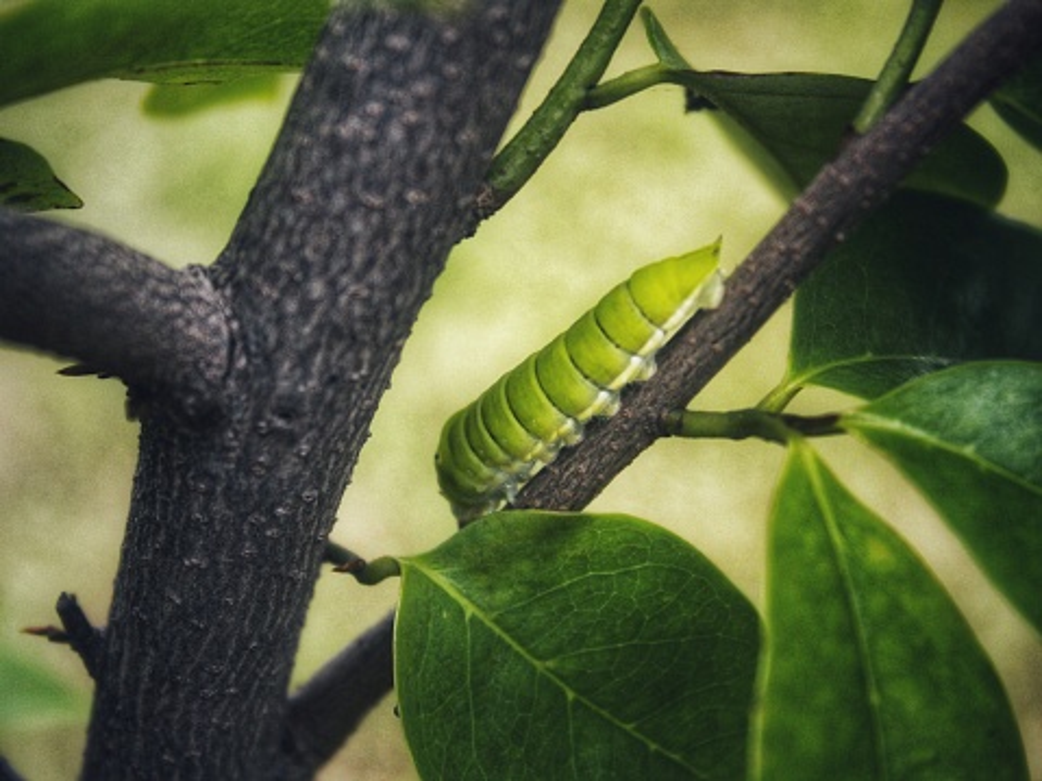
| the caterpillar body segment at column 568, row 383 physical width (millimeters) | 11 |
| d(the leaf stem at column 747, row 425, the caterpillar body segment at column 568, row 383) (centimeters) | 4 |
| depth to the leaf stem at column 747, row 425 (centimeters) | 16 |
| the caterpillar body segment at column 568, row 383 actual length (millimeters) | 44 |
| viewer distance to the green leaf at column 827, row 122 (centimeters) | 17 |
